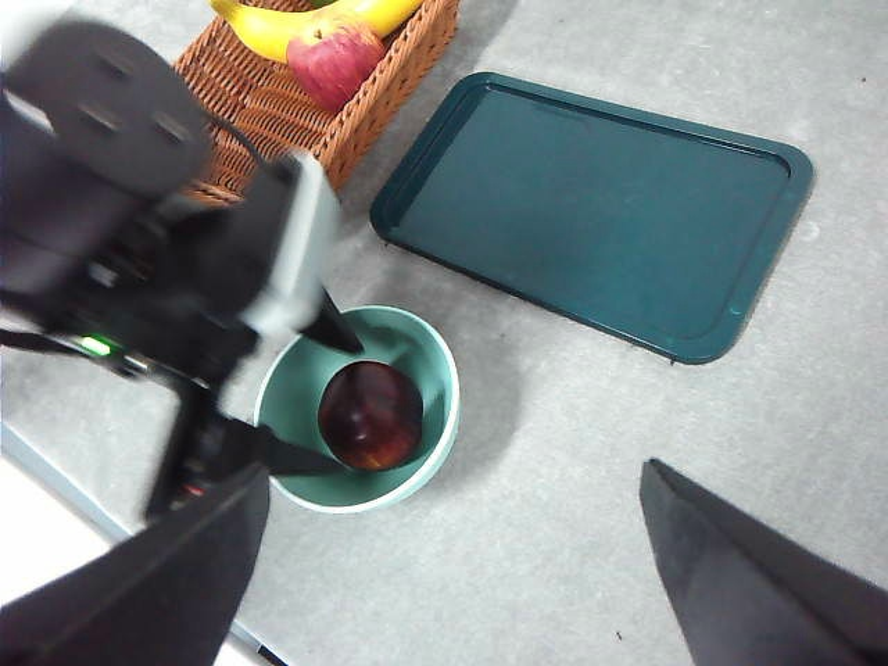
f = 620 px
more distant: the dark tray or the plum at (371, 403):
The dark tray
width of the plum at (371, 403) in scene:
6 cm
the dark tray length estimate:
27 cm
